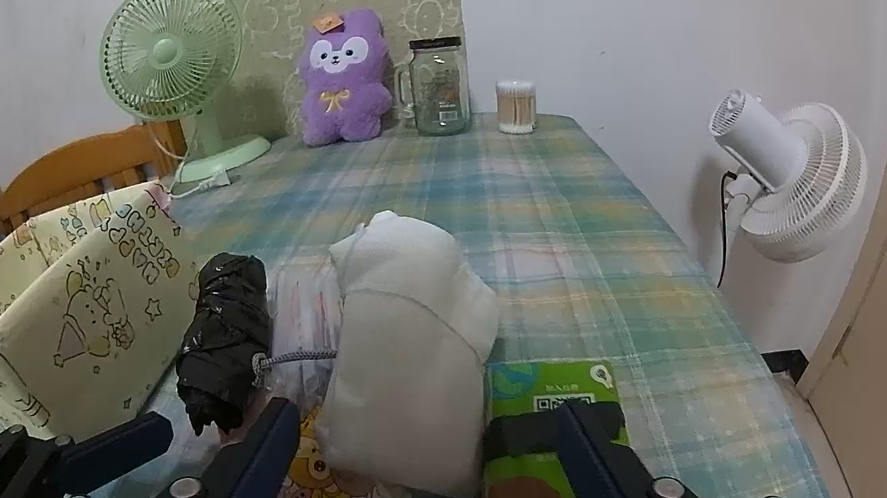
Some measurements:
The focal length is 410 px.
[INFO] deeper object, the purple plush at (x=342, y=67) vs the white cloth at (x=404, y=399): The purple plush
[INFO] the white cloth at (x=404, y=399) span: 3.4 in
